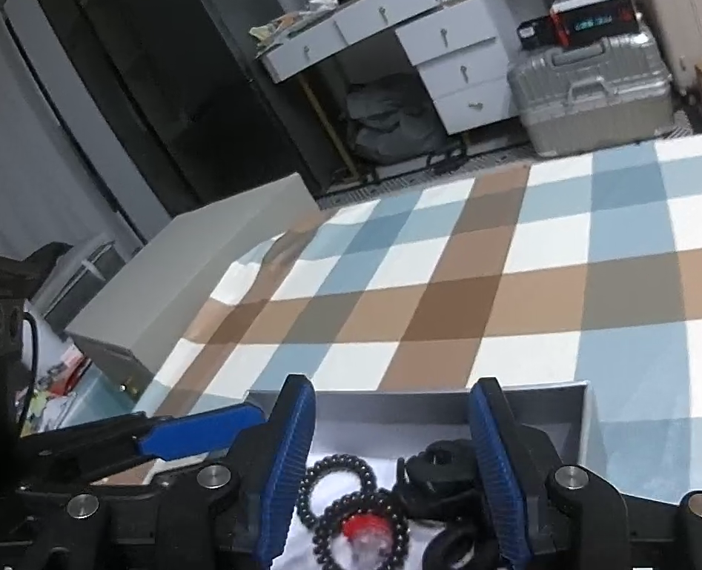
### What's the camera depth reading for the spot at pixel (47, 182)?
2.77 meters

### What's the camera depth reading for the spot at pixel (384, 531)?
0.19 meters

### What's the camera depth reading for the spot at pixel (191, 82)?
1.98 meters

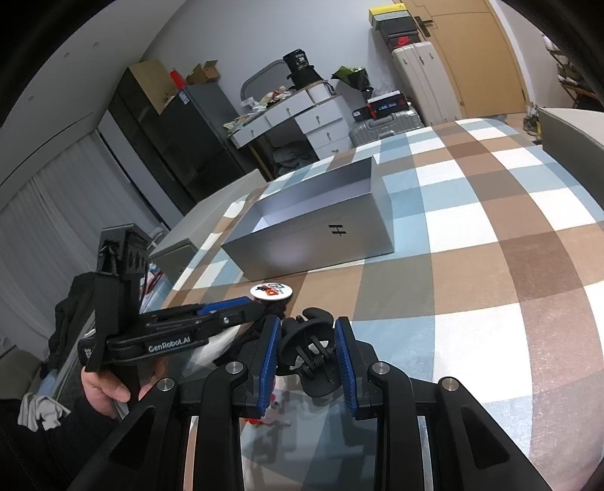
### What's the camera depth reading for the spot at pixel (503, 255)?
0.14 meters

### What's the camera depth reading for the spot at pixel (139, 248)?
0.17 meters

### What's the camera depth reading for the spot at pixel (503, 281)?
0.12 meters

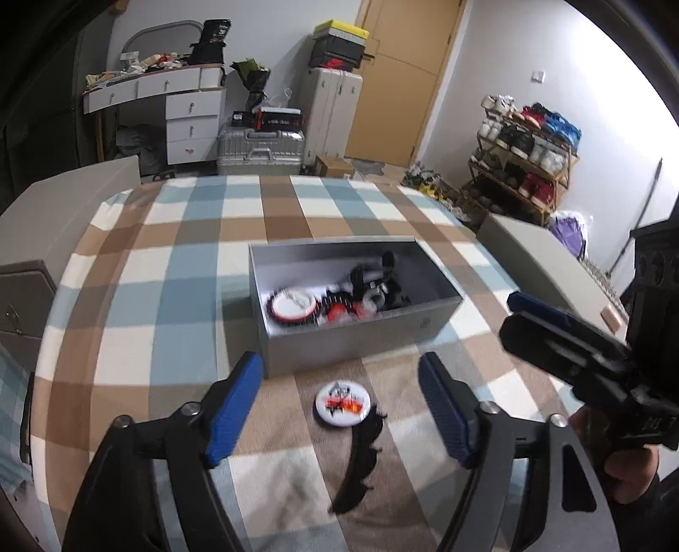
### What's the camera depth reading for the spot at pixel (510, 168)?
1.21 meters

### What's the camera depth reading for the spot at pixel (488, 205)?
1.37 meters

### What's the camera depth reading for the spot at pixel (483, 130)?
1.21 meters

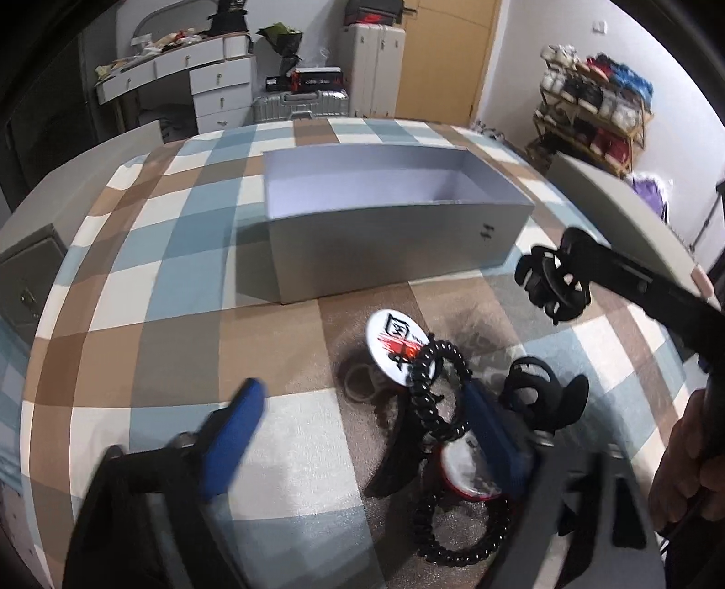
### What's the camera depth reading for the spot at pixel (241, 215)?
0.23 meters

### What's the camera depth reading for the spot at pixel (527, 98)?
1.41 meters

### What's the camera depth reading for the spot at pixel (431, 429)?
0.11 meters

